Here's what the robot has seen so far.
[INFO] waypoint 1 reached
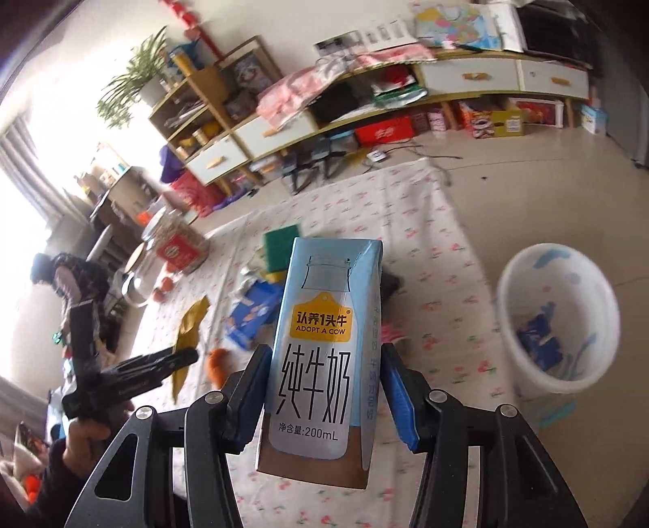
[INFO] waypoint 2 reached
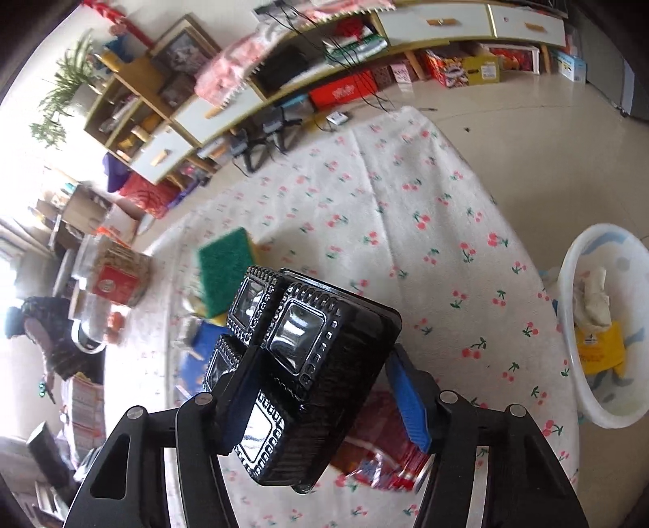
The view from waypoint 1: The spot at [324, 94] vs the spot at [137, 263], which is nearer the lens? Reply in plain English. The spot at [137, 263] is closer.
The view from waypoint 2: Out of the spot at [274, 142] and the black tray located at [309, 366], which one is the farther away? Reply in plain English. My answer is the spot at [274, 142].
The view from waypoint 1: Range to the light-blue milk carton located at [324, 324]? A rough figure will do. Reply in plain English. It's 11 cm away.
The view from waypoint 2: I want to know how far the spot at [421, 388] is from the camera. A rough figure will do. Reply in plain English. The depth is 8 cm.
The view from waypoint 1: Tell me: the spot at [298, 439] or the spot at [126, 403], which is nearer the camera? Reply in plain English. The spot at [298, 439] is in front.
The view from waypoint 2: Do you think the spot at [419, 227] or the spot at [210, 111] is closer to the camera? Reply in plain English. That would be the spot at [419, 227].
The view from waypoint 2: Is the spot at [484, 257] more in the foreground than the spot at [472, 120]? Yep.
